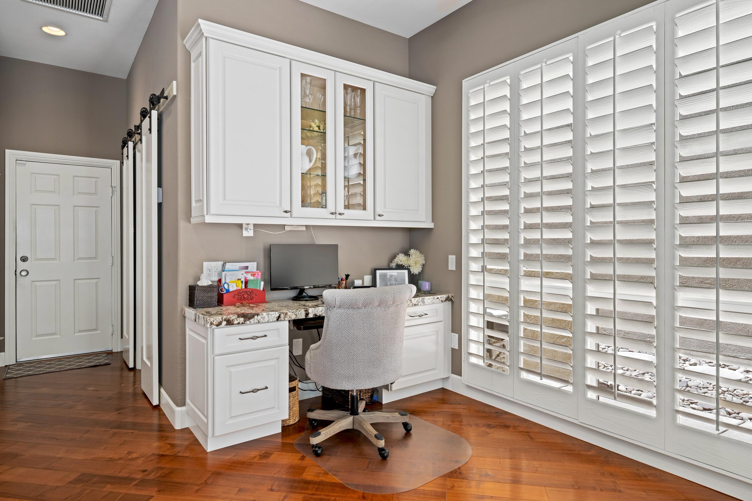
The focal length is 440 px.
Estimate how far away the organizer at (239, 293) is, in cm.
303.3
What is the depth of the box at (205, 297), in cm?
287.3
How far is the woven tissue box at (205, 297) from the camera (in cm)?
287.3
